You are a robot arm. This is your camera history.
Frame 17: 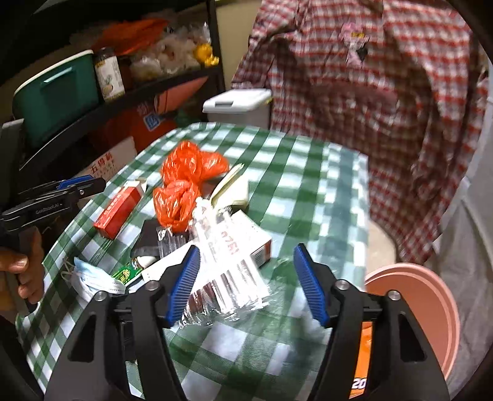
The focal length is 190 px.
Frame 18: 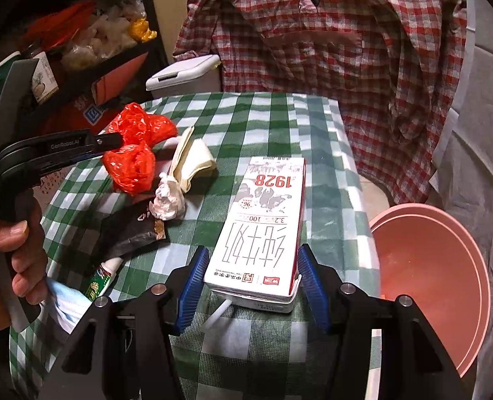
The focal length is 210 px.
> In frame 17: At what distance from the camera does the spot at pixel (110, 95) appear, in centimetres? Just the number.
32.7
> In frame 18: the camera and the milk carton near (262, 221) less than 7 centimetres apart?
no
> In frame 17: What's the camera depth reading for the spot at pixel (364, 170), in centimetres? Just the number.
30.2
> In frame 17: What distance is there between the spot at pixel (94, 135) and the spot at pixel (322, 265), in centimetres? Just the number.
57.3
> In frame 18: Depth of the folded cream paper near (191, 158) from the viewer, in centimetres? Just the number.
20.4
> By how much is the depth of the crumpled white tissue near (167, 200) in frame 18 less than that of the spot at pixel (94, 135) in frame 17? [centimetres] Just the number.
18.7
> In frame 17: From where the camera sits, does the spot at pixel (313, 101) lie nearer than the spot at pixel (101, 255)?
no
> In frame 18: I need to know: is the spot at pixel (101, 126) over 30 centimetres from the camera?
yes
